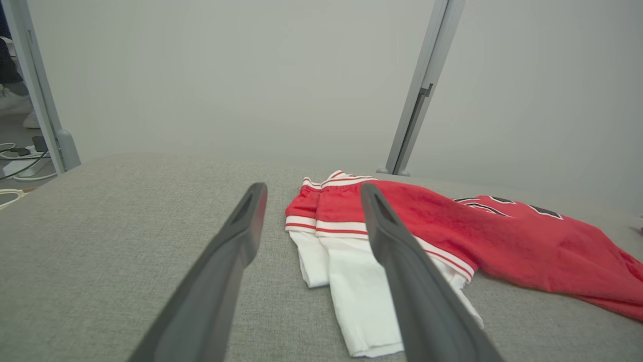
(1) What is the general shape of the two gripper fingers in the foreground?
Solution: The gripper fingers are long and narrow with rounded tips.
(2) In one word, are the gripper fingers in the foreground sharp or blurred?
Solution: Blurred
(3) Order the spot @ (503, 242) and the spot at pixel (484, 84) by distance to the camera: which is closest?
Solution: The spot @ (503, 242).
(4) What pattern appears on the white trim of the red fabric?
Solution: Thin red stripes
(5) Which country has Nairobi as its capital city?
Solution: Nairobi is the capital city of Kenya.
